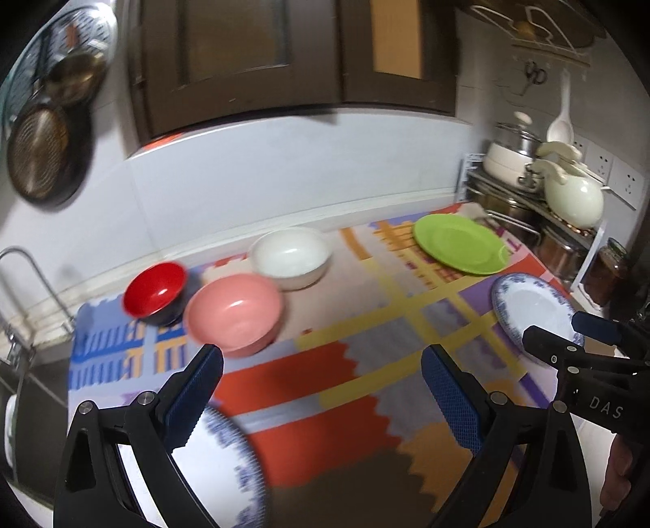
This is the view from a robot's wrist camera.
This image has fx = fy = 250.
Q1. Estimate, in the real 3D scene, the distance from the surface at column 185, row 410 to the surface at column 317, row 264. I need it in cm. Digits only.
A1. 34.8

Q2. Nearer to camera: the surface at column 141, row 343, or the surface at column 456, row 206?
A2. surface at column 141, row 343

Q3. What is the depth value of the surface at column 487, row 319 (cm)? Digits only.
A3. 30.9

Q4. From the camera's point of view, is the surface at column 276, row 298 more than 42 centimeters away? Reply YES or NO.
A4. NO

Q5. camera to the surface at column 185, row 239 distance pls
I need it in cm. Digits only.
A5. 39.0

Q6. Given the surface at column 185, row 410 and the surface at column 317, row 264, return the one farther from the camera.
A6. surface at column 317, row 264

